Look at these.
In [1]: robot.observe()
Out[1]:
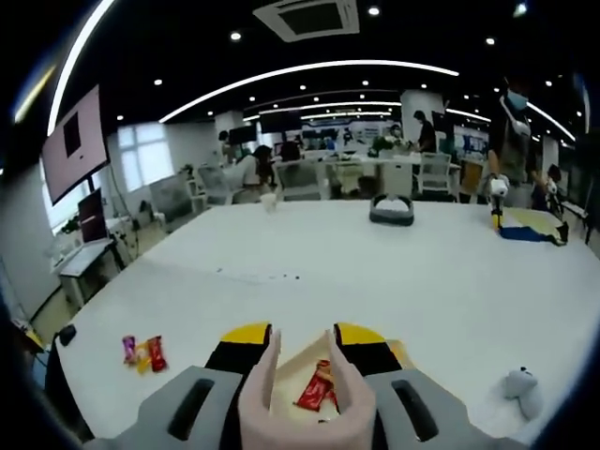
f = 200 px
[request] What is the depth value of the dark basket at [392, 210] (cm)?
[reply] Roughly 64.4 cm.
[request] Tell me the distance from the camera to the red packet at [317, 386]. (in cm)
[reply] Roughly 20.6 cm.
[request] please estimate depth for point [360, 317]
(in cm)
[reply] Roughly 33.1 cm.
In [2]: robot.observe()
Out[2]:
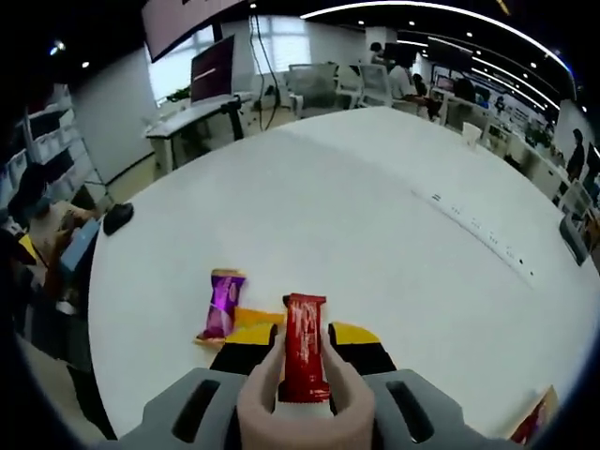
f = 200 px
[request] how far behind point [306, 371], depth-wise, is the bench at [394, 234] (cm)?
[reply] Roughly 11.8 cm.
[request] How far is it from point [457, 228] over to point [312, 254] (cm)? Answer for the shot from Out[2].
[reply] Roughly 21.7 cm.
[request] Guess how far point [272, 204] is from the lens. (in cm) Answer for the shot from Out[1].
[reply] Roughly 88.0 cm.
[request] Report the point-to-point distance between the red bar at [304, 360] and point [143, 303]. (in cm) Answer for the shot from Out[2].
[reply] Roughly 21.3 cm.
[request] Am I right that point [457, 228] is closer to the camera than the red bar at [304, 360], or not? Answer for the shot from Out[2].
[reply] No.
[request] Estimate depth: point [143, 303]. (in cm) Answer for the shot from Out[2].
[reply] Roughly 18.2 cm.
